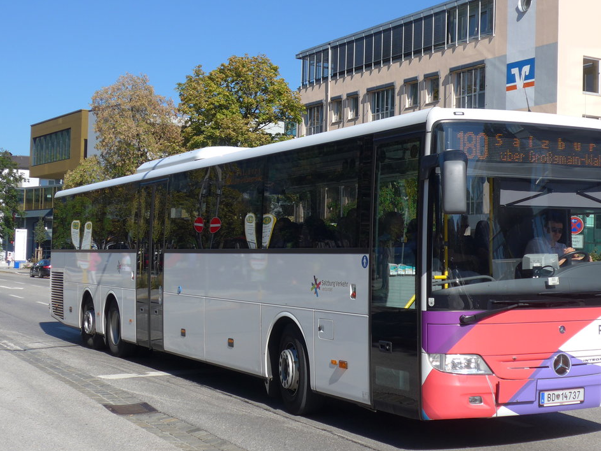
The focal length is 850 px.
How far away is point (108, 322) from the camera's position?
50.8 feet

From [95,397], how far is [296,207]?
11.4 feet

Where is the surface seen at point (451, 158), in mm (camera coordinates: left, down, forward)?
(-1215, -535, 6794)

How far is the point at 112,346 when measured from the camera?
49.9 feet

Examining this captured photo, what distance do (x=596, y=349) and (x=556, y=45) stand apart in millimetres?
36292

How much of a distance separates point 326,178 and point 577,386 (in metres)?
3.24

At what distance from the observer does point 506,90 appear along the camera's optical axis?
1789 inches

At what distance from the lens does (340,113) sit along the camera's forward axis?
57819mm

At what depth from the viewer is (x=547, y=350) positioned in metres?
7.32

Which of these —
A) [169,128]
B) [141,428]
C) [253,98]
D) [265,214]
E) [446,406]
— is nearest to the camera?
[446,406]

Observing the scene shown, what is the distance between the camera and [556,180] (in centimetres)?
754

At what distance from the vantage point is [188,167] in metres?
12.4

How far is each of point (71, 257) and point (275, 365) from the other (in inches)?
362

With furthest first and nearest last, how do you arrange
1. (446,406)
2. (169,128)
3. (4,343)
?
(169,128)
(4,343)
(446,406)

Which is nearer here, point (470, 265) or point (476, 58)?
point (470, 265)

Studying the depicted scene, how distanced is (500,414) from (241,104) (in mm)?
31032

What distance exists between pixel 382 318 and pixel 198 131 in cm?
2976

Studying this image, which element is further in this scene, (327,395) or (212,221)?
(212,221)

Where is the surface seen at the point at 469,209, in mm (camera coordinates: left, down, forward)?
(-1428, -132, 7144)

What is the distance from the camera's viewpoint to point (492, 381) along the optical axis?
23.4ft

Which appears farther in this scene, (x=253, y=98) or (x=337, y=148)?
(x=253, y=98)

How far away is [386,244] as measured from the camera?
775 centimetres

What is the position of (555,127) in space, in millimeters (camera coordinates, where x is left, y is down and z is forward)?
(-2321, -895, 7665)
